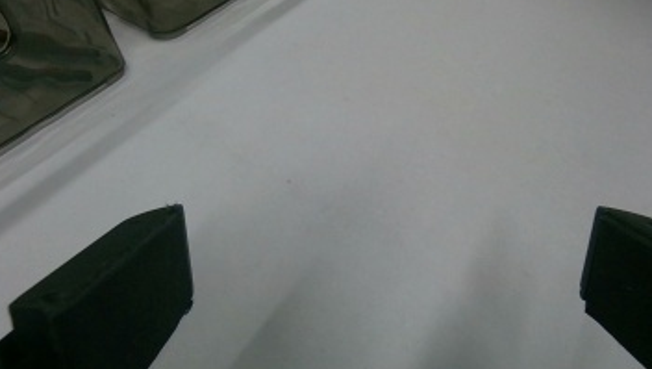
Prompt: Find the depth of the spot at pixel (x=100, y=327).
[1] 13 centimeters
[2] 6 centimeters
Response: 2

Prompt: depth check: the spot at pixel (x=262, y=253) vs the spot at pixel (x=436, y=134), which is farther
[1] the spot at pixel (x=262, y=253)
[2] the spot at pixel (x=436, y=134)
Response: 2

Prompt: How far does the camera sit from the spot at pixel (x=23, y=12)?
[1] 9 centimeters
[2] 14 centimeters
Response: 2

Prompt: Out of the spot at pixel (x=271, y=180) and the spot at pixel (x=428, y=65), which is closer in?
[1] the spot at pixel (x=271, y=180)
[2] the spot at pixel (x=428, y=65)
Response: 1

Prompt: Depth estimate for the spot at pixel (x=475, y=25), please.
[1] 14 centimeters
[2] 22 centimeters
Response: 2

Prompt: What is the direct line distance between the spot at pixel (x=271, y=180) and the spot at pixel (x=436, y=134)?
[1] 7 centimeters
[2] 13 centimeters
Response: 1

